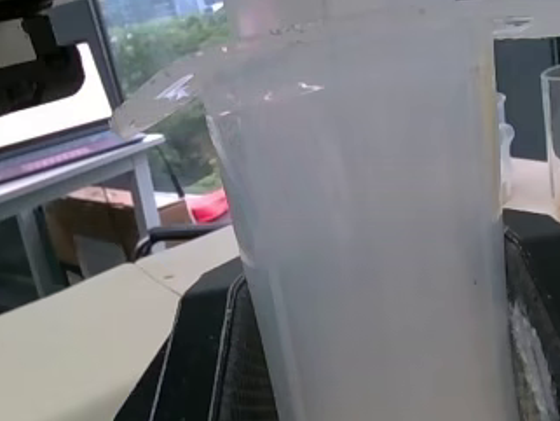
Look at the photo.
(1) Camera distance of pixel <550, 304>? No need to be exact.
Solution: Approximately 7 cm
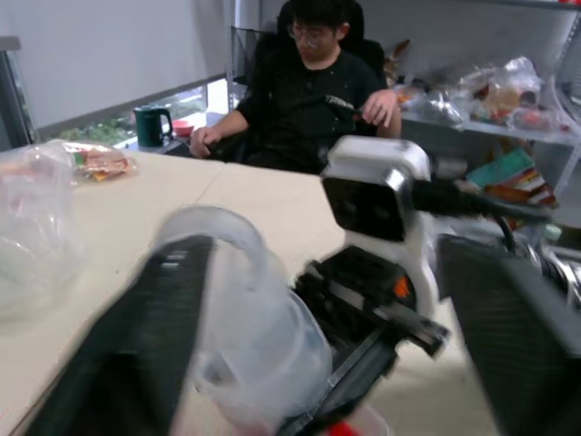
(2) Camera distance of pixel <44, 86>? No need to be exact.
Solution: Approximately 92 cm
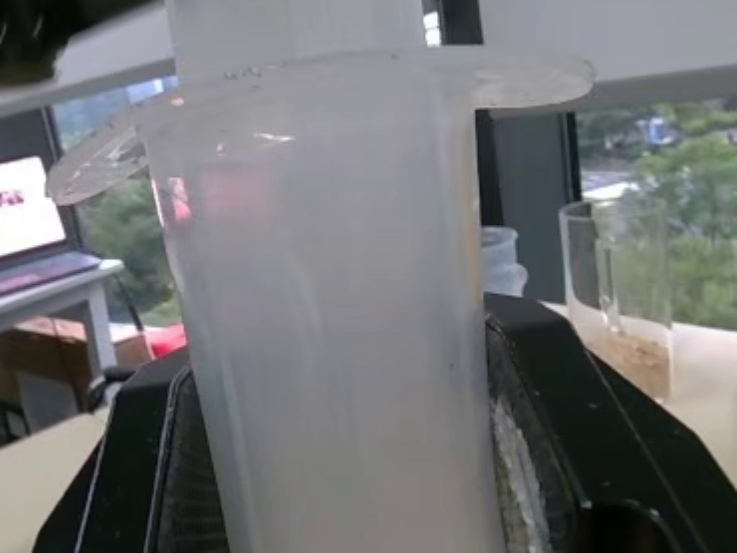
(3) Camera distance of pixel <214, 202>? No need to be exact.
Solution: Approximately 8 cm
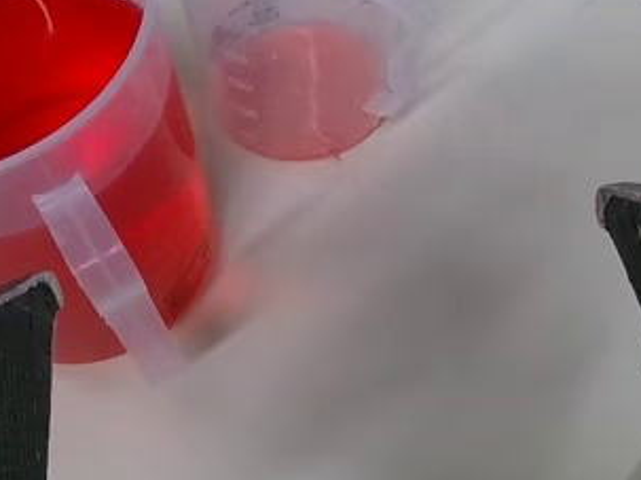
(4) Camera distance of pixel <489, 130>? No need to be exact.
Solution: Approximately 27 cm
